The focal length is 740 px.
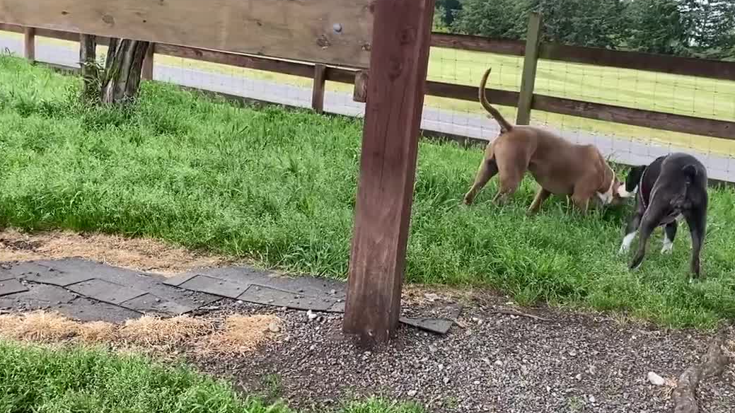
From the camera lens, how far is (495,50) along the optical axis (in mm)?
9669

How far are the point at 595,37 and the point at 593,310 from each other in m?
8.26

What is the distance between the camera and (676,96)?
11.8 meters

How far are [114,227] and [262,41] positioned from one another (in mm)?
2475

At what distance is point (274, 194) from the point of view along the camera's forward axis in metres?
5.97

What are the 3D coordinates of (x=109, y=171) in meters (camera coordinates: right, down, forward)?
(-2.22, -0.30, 6.47)

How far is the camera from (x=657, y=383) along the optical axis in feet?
10.8

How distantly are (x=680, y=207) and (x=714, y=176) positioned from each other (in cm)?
506

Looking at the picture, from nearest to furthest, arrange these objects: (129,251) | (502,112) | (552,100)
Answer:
(129,251) < (552,100) < (502,112)

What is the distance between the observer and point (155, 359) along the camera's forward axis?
338cm

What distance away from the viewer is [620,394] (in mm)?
3197

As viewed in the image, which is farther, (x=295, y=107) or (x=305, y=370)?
(x=295, y=107)

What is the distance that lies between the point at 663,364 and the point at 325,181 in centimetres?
365

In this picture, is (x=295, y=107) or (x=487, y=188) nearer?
(x=487, y=188)

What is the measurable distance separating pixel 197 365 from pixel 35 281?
1.55 meters

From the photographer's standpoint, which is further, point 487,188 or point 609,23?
point 609,23

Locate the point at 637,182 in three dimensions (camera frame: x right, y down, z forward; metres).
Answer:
(2.16, -0.19, 5.83)

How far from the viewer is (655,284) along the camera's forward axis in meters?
4.53

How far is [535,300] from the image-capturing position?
4366mm

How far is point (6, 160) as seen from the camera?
6.66m

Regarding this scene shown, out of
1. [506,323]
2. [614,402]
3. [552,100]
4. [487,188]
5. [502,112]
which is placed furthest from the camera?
[502,112]

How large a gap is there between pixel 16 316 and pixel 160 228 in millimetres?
1604

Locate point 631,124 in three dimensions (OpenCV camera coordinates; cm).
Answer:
(319, -99, 879)
